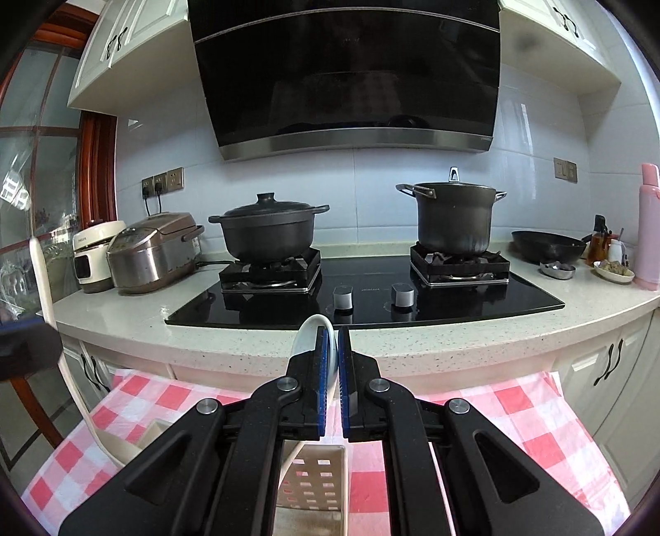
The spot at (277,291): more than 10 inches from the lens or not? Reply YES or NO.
YES
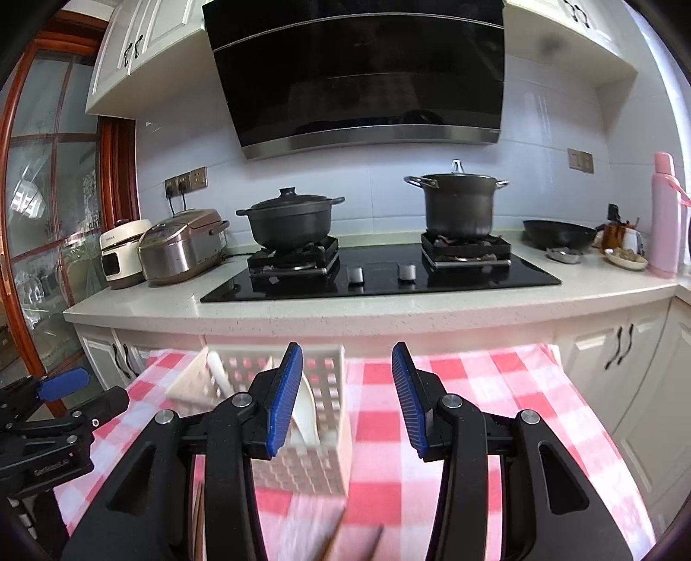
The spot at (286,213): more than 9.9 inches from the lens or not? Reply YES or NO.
YES
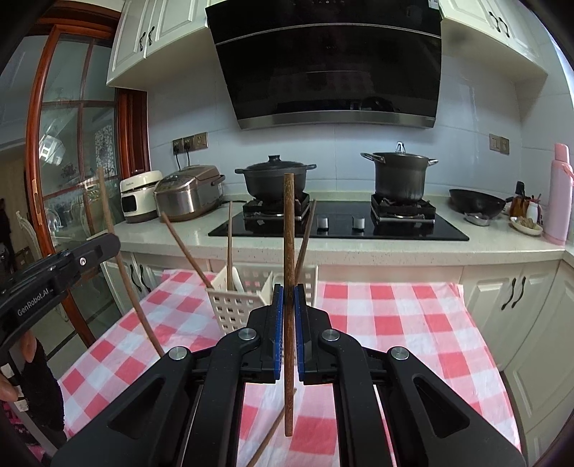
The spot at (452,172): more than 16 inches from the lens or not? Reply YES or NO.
YES
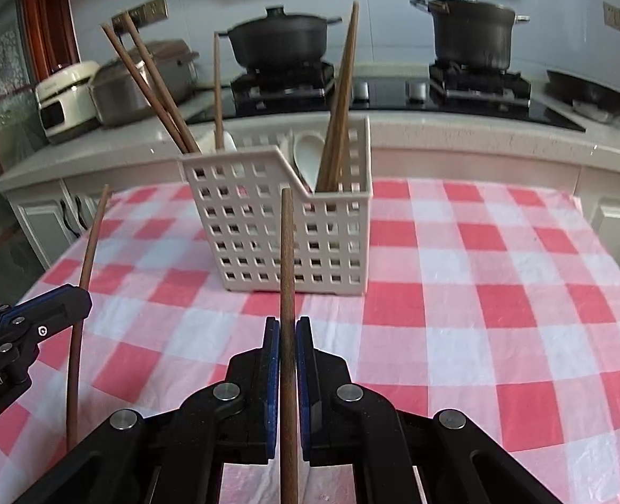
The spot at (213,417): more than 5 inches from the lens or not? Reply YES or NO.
NO
